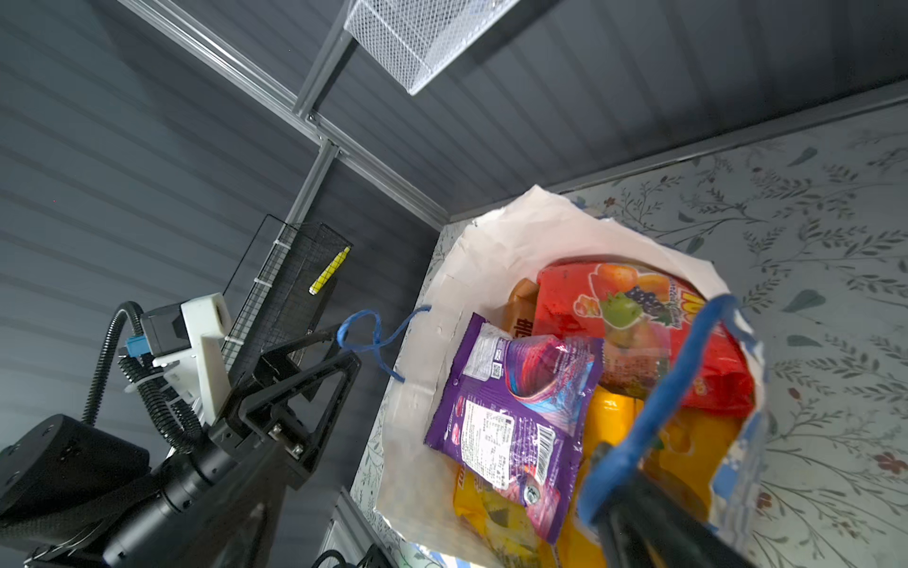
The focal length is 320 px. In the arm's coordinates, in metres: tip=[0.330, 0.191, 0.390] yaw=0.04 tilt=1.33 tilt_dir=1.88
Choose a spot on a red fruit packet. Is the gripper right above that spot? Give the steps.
Red fruit packet: pixel (629, 304)
Where the gripper would land: (744, 543)
Gap right in the image: about 0.033 m, ignoring height (the point only appears left of the landing spot because of the viewpoint)
Gap up in the image: about 0.138 m
Image right, in the arm's axes = (cos(yaw), sin(yaw)) = (cos(0.04), sin(0.04)) = (0.999, 0.040)
Image up, in the arm's axes = (-sin(yaw), cos(yaw)) = (-0.040, 0.999)
Move = gap right * image right + gap up * image up = 0.033 * (0.999, 0.040) + 0.138 * (-0.040, 0.999) = (0.027, 0.139) m
New position = tip + move = (0.330, 0.191) + (0.027, 0.139) = (0.357, 0.330) m
Length of the move = sqrt(0.027^2 + 0.139^2) = 0.142 m
Lined up (within 0.02 m)? 0.142 >= 0.02, so no
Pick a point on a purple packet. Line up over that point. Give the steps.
Purple packet: pixel (509, 419)
Where the gripper would land: (744, 543)
Gap right in the image: about -0.068 m
Gap up in the image: about 0.063 m
Image right, in the arm's axes = (cos(yaw), sin(yaw)) = (cos(0.04), sin(0.04)) = (0.999, 0.040)
Image up, in the arm's axes = (-sin(yaw), cos(yaw)) = (-0.040, 0.999)
Move = gap right * image right + gap up * image up = -0.068 * (0.999, 0.040) + 0.063 * (-0.040, 0.999) = (-0.070, 0.060) m
New position = tip + move = (0.330, 0.191) + (-0.070, 0.060) = (0.260, 0.251) m
Length of the move = sqrt((-0.070)^2 + 0.060^2) = 0.092 m
Lined up to begin with (within 0.02 m)? 0.092 >= 0.02, so no
